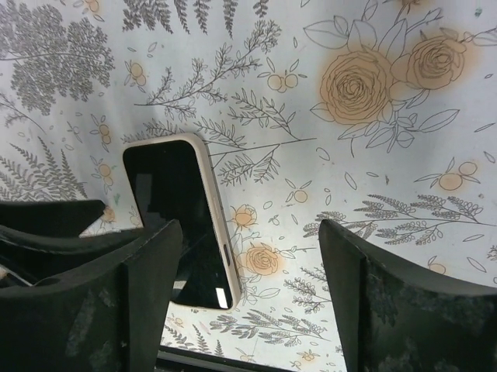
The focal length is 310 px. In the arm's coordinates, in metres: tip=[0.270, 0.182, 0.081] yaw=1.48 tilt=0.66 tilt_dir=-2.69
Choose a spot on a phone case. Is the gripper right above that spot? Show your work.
Phone case: pixel (192, 139)
Going straight down, the gripper lands at: (287, 187)
Offset right in the image ≈ -0.068 m
Offset up in the image ≈ 0.032 m
Image right, in the arm's axes = (cos(yaw), sin(yaw)) = (cos(1.48), sin(1.48)) = (0.091, 0.996)
Image up, in the arm's axes = (-sin(yaw), cos(yaw)) = (-0.996, 0.091)
Move = offset right · image right + offset up · image up = -0.068 · (0.091, 0.996) + 0.032 · (-0.996, 0.091) = (-0.038, -0.065) m
New position = tip + move = (0.270, 0.182) + (-0.038, -0.065) = (0.232, 0.117) m
Distance to move = √((-0.038)² + (-0.065)²) = 0.075 m
Lined up (within 0.02 m)? 0.075 ≥ 0.02, so no
